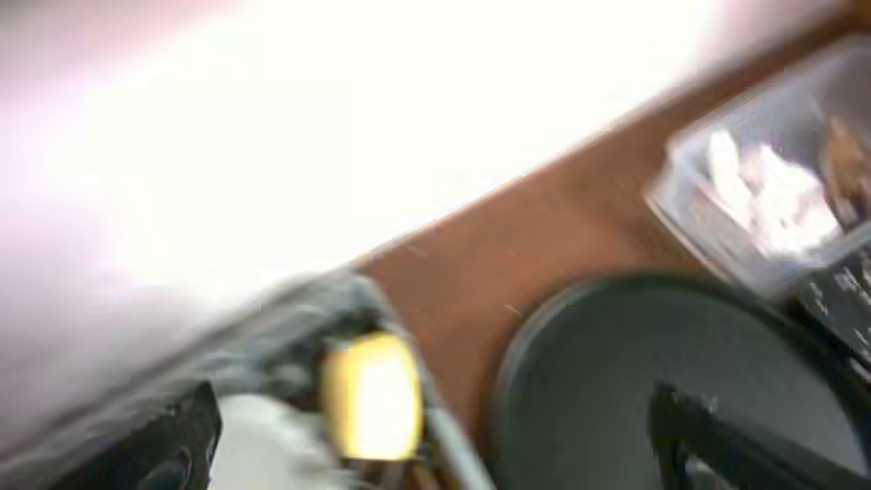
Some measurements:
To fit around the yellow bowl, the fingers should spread 3.7 inches.
